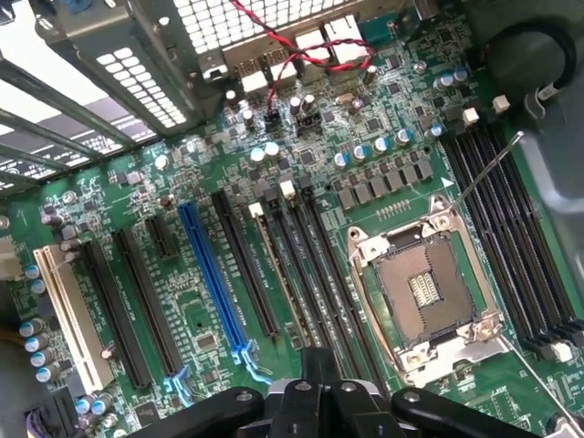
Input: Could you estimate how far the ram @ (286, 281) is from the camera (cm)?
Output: 21.7 cm, roughly.
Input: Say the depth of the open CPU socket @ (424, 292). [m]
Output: Somewhere near 0.223 m.
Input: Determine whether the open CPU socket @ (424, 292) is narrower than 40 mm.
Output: No
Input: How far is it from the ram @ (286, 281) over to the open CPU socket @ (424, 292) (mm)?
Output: Straight line: 87 mm.
